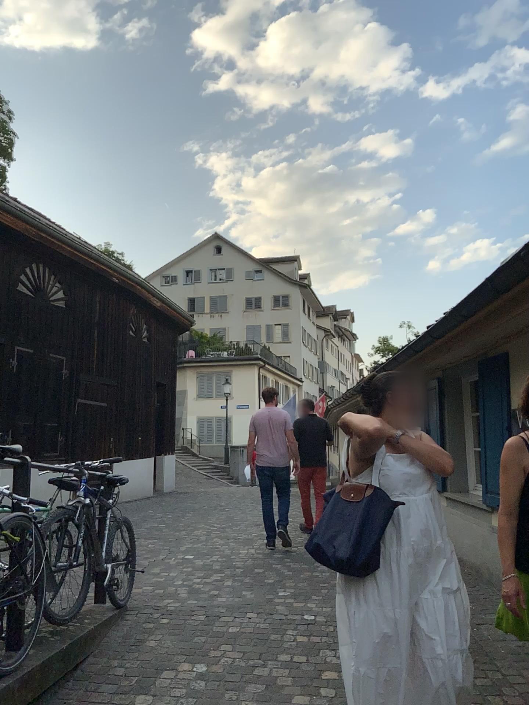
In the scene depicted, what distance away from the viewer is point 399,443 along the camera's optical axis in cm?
240

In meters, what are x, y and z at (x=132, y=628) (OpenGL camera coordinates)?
(-0.91, -1.90, -4.04)

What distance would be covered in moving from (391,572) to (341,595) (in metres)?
0.22

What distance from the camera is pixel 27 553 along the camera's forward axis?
2982 mm

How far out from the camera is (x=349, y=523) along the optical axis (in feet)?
7.53

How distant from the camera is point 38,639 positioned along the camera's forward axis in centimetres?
316

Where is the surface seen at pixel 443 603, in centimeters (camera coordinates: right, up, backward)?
(70, -99, -230)

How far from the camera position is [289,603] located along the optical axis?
178 inches

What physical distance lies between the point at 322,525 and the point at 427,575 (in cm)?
45

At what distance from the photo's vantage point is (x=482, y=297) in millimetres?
4215

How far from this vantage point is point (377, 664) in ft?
7.32

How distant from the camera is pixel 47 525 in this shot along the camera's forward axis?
132 inches

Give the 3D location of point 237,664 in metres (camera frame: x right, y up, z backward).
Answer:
(-0.17, -1.87, -3.52)

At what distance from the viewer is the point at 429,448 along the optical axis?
7.93 feet

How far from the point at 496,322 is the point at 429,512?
2.61 metres
